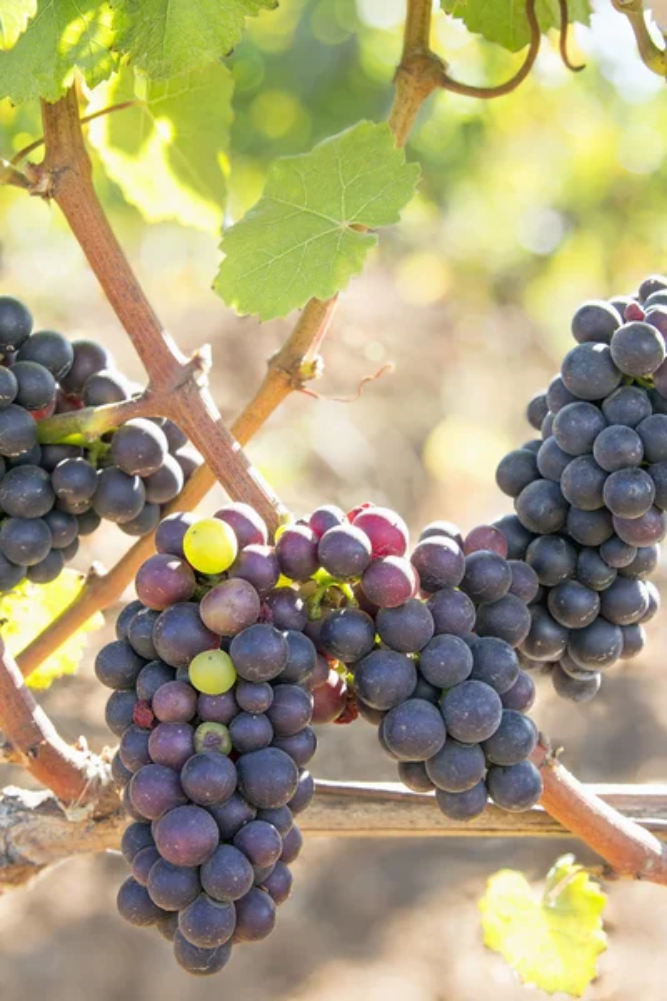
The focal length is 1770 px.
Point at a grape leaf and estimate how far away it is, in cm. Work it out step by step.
Pixel: (314, 222)
Edge pixels: (229, 304), (394, 144)
Span in the image = sqrt((394 - 229)^2 + (304 - 144)^2) = 230 px
Actual span ≈ 6.4 cm
Distance from the camera = focal length * actual span / span in the image = 1770 * 6.4 / 230 = 49.3 cm
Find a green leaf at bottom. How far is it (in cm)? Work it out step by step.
Pixel: (547, 926)
Edge pixels: (496, 873), (594, 978)
Span in the image = sqrt((594 - 496)^2 + (978 - 873)^2) = 144 px
Actual span ≈ 4.8 cm
Distance from the camera = focal length * actual span / span in the image = 1770 * 4.8 / 144 = 59.0 cm
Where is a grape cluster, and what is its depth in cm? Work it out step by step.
Pixel: (212, 734)
Edge pixels: (202, 975), (219, 511)
Span in the image = sqrt((219 - 202)^2 + (975 - 511)^2) = 464 px
Actual span ≈ 10.9 cm
Distance from the camera = focal length * actual span / span in the image = 1770 * 10.9 / 464 = 41.6 cm
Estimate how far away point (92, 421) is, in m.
0.494
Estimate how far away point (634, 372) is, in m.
0.475
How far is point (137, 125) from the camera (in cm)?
60.6
